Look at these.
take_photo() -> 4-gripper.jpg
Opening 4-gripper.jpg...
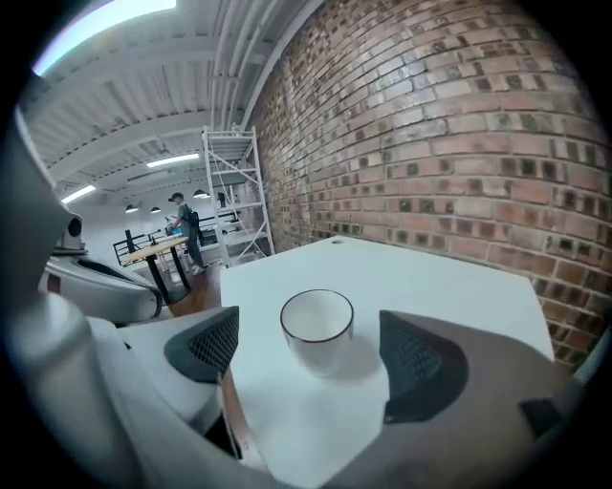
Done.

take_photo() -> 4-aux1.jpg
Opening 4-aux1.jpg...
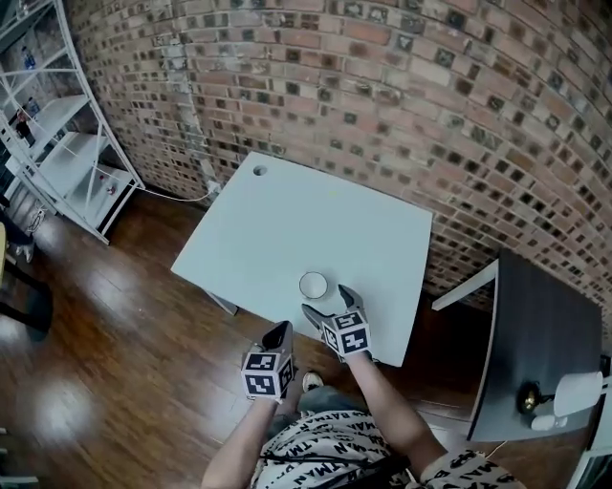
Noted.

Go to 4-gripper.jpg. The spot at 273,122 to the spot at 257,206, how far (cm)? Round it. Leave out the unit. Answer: 125
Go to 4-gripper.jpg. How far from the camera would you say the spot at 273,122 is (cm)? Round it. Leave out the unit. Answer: 110
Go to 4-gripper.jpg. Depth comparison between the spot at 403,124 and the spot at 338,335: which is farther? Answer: spot at 403,124
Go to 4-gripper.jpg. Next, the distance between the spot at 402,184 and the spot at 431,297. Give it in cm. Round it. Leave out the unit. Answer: 39
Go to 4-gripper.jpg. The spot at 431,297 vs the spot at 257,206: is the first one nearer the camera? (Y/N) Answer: Y
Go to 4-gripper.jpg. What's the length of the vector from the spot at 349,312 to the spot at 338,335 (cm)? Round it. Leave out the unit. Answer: 4
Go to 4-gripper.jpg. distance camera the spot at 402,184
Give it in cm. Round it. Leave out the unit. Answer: 44
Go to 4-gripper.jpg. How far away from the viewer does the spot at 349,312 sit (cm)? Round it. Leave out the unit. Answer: 14
